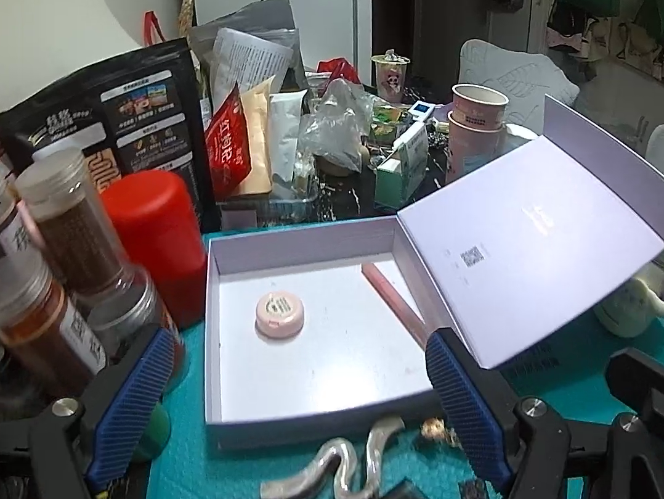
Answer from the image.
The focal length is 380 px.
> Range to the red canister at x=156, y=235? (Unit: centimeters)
32.6
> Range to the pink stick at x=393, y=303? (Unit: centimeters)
39.4
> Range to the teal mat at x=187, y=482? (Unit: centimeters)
25.8
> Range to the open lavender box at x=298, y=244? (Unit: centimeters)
44.3
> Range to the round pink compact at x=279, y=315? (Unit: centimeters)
37.2
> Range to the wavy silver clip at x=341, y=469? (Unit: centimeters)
23.7
